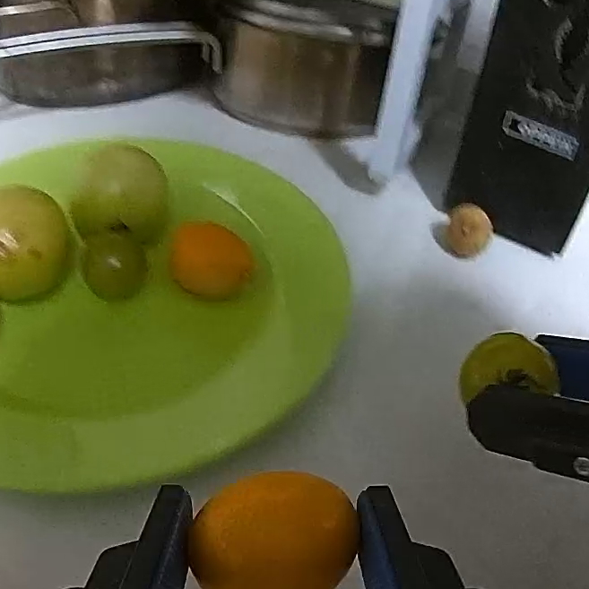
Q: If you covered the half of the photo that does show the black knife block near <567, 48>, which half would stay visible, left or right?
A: Left
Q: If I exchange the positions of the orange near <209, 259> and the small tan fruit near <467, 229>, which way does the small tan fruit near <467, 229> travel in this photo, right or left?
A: Left
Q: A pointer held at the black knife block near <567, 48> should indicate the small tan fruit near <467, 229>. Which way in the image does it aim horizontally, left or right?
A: Left
